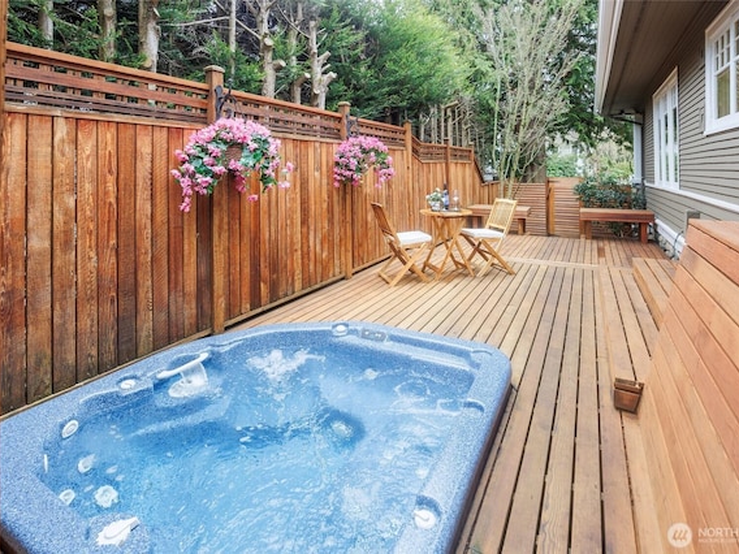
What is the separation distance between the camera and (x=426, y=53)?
8668mm

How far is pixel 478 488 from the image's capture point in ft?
5.56

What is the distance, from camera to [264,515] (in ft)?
6.34

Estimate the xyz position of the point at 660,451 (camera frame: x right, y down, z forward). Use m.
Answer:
(1.05, 0.63, 1.63)

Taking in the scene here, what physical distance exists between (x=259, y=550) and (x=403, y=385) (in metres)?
1.39

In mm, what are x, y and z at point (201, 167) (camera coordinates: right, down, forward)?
(-1154, -754, 3089)

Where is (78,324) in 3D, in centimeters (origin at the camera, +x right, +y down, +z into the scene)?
(-169, 28, 262)

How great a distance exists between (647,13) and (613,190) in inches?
202

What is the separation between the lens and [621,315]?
3.25m

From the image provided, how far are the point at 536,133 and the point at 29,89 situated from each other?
35.3 ft

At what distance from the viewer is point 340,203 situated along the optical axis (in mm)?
5134

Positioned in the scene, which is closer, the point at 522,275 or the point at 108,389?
the point at 108,389

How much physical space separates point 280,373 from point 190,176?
149 centimetres

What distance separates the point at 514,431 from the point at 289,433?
124 cm

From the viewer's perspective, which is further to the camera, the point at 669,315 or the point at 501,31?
the point at 501,31

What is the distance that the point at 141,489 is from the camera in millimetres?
2076

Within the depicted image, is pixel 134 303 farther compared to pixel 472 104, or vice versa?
pixel 472 104

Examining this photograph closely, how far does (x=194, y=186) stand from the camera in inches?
122

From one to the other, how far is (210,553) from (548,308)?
3268 mm

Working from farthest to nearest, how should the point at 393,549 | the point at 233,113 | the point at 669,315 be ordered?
the point at 233,113, the point at 669,315, the point at 393,549

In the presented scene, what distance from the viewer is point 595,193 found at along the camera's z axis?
9.27 meters

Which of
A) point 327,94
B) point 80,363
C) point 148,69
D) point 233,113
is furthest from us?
point 327,94

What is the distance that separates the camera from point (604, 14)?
4.89 metres
